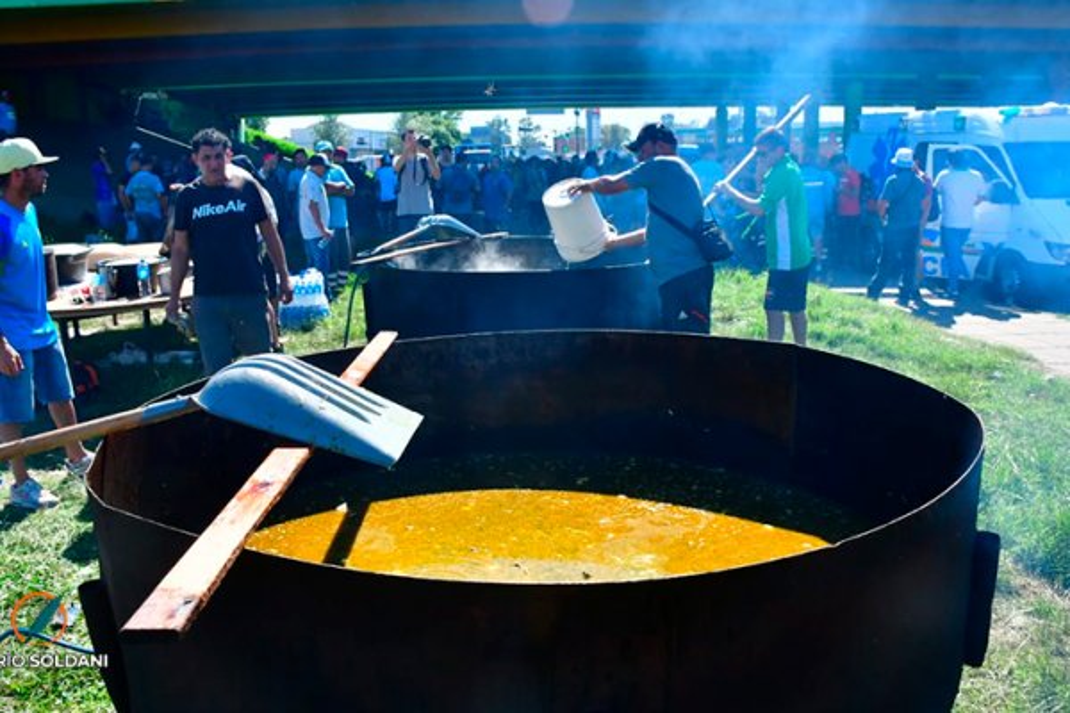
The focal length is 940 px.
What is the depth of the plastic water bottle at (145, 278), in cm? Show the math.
Endpoints: (142, 259), (146, 296)
Actual span ≈ 29.7 cm
Span in the image = √((146 − 142)² + (296 − 259)²) = 37 px
Distance from the camera = focal length × actual span ÷ span in the image = 940 × 29.7 ÷ 37 = 754.5 cm
